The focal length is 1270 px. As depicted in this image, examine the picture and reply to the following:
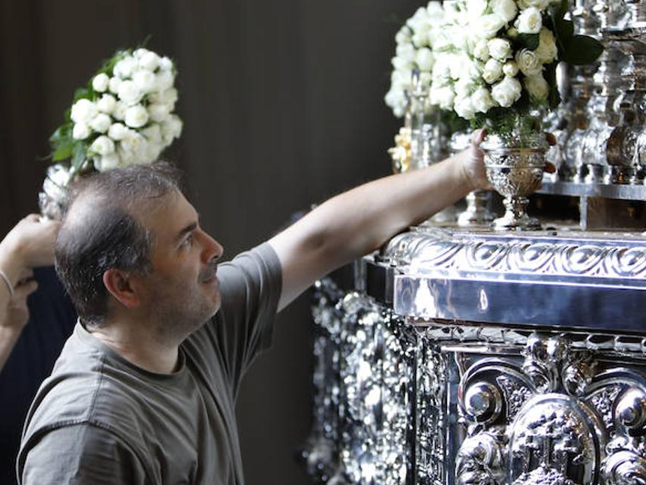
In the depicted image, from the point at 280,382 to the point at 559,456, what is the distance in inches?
75.8

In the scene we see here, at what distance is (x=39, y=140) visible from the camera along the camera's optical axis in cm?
382

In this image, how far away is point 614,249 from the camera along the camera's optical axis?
2094 mm

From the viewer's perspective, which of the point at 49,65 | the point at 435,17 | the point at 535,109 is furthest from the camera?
the point at 49,65

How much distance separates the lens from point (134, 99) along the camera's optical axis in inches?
117

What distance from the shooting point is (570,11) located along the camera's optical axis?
275 centimetres

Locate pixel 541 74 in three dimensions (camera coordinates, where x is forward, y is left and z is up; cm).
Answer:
(241, -41, 32)

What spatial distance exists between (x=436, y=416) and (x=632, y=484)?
0.41 metres

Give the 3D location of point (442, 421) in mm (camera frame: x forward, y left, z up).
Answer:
(2292, -215, -322)

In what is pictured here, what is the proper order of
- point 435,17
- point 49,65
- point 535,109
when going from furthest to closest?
1. point 49,65
2. point 435,17
3. point 535,109

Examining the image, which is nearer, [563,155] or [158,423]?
[158,423]

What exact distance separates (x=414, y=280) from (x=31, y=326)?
125 centimetres

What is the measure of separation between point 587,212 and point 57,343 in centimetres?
136

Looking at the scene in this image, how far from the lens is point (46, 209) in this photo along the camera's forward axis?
3.01 meters

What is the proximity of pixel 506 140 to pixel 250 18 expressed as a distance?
162cm

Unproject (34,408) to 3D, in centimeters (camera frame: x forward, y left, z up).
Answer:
(207, 47, -27)

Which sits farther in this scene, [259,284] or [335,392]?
[335,392]

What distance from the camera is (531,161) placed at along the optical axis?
2426 millimetres

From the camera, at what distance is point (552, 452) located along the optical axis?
6.92 ft

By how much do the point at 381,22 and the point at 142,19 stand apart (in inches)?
28.6

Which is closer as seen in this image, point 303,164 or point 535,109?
point 535,109

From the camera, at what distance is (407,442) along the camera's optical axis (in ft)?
8.26

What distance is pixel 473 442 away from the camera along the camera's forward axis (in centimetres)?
221
